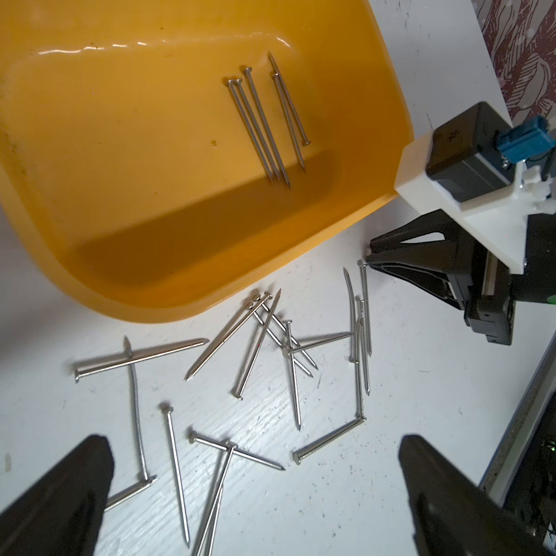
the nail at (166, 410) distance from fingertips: 0.101 m
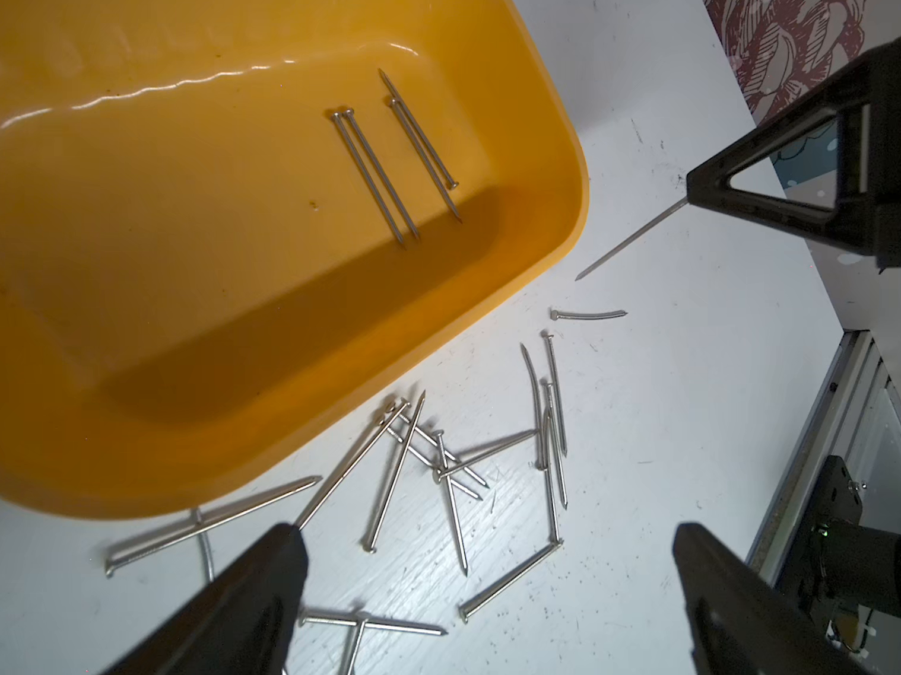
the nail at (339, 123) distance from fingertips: 0.204 m
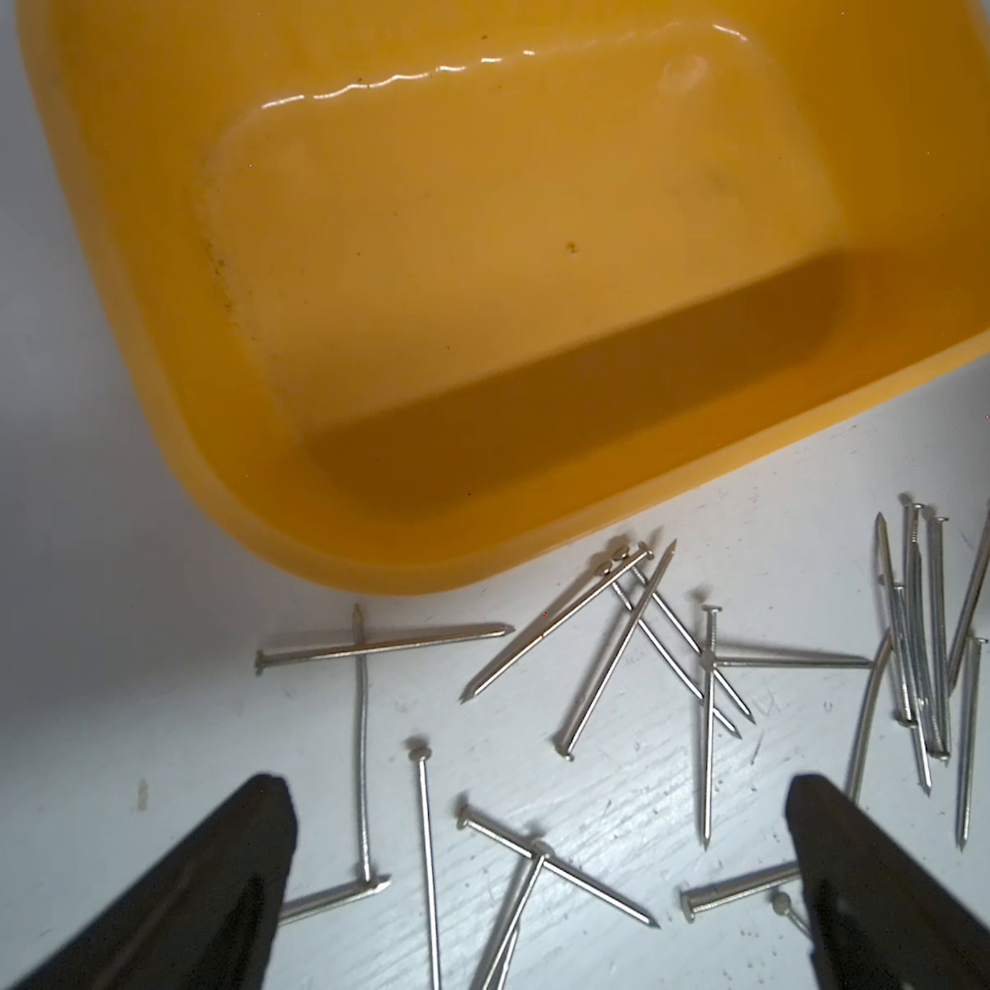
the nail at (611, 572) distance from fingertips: 0.093 m
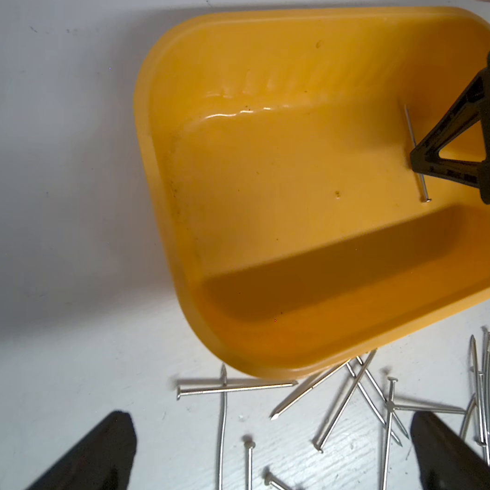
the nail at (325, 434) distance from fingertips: 0.124 m
